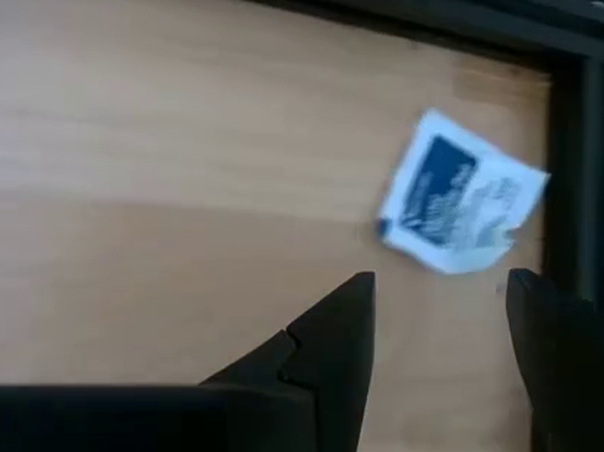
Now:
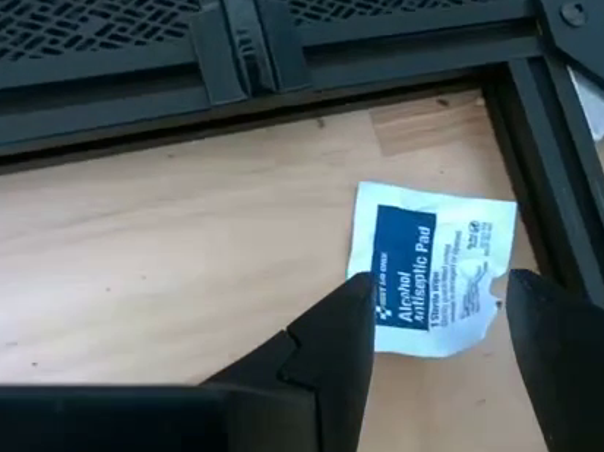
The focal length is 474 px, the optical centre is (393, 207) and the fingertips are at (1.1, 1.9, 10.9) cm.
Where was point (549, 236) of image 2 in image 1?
[566, 216]
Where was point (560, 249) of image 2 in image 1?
[570, 230]
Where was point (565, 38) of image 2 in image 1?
out of view
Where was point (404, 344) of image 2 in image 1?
[421, 250]
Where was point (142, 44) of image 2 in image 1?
out of view
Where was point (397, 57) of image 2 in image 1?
[499, 14]
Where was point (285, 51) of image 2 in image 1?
out of view
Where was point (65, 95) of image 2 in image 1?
out of view
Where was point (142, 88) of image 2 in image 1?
out of view
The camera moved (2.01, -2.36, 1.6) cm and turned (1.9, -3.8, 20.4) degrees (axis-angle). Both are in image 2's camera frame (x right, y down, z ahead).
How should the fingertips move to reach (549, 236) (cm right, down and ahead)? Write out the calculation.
Same point in image 1: (566, 216)
Lens distortion: small
Without the rotation = (566, 216) rotated by (-1.9, 3.8, -20.4) degrees = (597, 164)
Shift in y = 164 - 236 = -72 px
Pixels from centre = 164 - 207 = -43 px
Depth = (focal length × move down - pixels from centre × move ahead) / shift = (474 × (-2.36) - (-43) × 1.6) / (-72) = (-1118.64 - (-68.8)) / (-72) = -1049.84 / (-72) = 14.6 cm
Right of the camera = (x - centre x) × depth / focal length = (549 - 393) × 14.6 / 474 = 4.8 cm
Down from the camera = (y - centre y) × depth / focal length = (236 - 207) × 14.6 / 474 = 0.9 cm
Offset = (right, down, depth) - fingertips = (4.8, 0.9, 14.6) - (1.1, 1.9, 10.9) = (3.7, -1.0, 3.7) cm
Between the fingers? no
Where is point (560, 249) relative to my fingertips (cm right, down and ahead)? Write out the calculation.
Same point in image 1: (570, 230)
Lens distortion: small
Without the rotation = (570, 230) rotated by (-1.9, 3.8, -20.4) degrees = (606, 176)
Shift in y = 176 - 249 = -73 px
Pixels from centre = 176 - 207 = -31 px
Depth = (focal length × move down - pixels from centre × move ahead) / shift = (474 × (-2.36) - (-31) × 1.6) / (-73) = (-1118.64 - (-49.6)) / (-73) = -1069.04 / (-73) = 14.6 cm
Right of the camera = (x - centre x) × depth / focal length = (560 - 393) × 14.6 / 474 = 5.1 cm
Down from the camera = (y - centre y) × depth / focal length = (249 - 207) × 14.6 / 474 = 1.3 cm
Offset = (right, down, depth) - fingertips = (5.1, 1.3, 14.6) - (1.1, 1.9, 10.9) = (4.0, -0.6, 3.7) cm
Between the fingers? no
